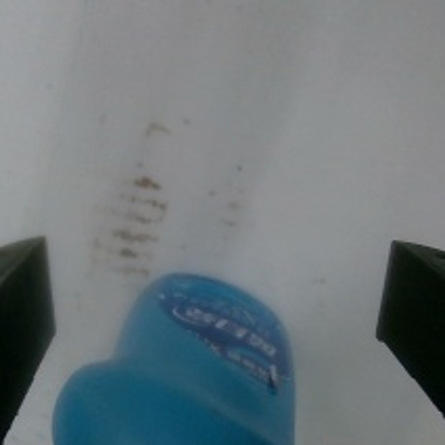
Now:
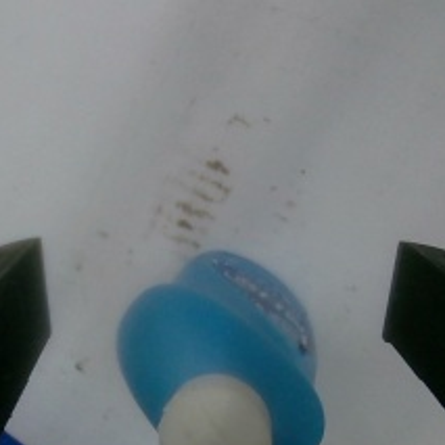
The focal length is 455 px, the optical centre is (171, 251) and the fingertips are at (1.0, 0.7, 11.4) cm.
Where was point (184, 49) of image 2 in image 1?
[79, 62]
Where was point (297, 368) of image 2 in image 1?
[266, 436]
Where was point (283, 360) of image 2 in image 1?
[244, 432]
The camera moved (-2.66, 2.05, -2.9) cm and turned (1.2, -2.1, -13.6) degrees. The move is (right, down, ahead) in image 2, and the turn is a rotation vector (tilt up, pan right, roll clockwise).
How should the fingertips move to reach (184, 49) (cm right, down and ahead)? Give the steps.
Same point in image 1: (79, 62)
Lens distortion: small
Without the rotation = (79, 62) rotated by (-1.2, 2.1, 13.6) degrees = (142, 60)
Shift in x = 142 - 184 = -42 px
Pixels from centre = 142 - 171 = -29 px
Depth = (focal length × move right - pixels from centre × move ahead) / shift = (455 × (-2.66) - (-29) × (-2.9)) / (-42) = (-1210.3 - 84.1) / (-42) = -1294.4 / (-42) = 30.8 cm
Right of the camera = (x - centre x) × depth / focal length = (184 - 171) × 30.8 / 455 = 0.9 cm
Down from the camera = (y - centre y) × depth / focal length = (49 - 251) × 30.8 / 455 = -13.7 cm
Offset = (right, down, depth) - fingertips = (0.9, -13.7, 30.8) - (1.0, 0.7, 11.4) = (-0.1, -14.4, 19.4) cm
Between the fingers? no
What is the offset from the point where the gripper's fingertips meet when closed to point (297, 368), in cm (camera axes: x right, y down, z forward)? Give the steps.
Same point in image 1: (266, 436)
Lens distortion: small
Without the rotation = (266, 436) rotated by (-1.2, 2.1, 13.6) degrees = (236, 468)
Shift in y = 468 - 368 = 100 px
Pixels from centre = 468 - 251 = 217 px
Depth = (focal length × move down - pixels from centre × move ahead) / shift = (455 × 2.05 - 217 × (-2.9)) / 100 = (932.75 - (-629.3)) / 100 = 1562.05 / 100 = 15.6 cm
Right of the camera = (x - centre x) × depth / focal length = (297 - 171) × 15.6 / 455 = 4.3 cm
Down from the camera = (y - centre y) × depth / focal length = (368 - 251) × 15.6 / 455 = 4.0 cm
Offset = (right, down, depth) - fingertips = (4.3, 4.0, 15.6) - (1.0, 0.7, 11.4) = (3.3, 3.3, 4.2) cm
Between the fingers? no
